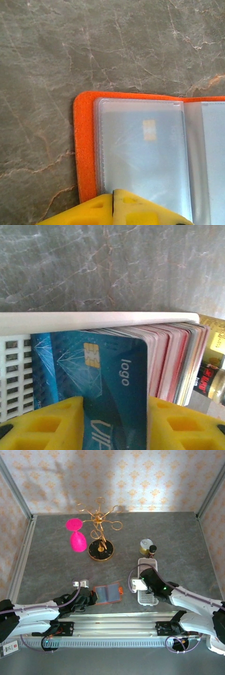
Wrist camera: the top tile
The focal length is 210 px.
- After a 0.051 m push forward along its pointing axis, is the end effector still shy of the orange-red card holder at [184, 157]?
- No
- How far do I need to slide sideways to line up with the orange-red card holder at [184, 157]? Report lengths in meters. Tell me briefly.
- 0.039 m to the right.
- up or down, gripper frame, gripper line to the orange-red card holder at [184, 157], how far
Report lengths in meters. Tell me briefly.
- Approximately 0.004 m up.
